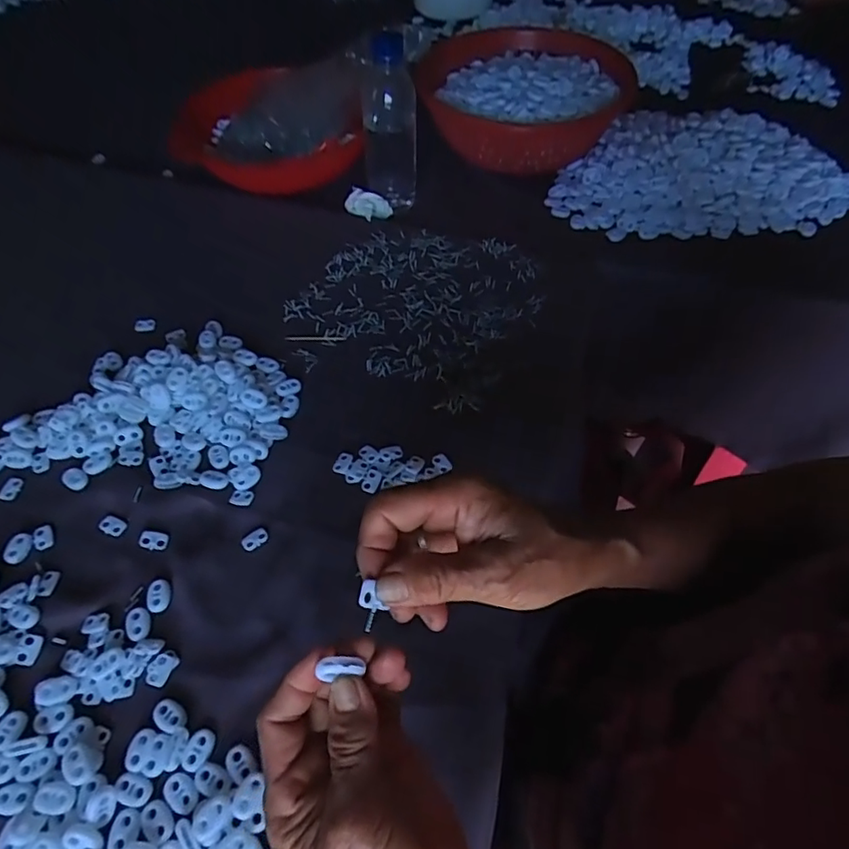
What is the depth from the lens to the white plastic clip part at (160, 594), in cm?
37.3
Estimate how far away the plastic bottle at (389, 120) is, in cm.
58.0
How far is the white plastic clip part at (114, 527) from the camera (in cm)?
40.4
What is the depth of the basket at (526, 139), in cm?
66.6
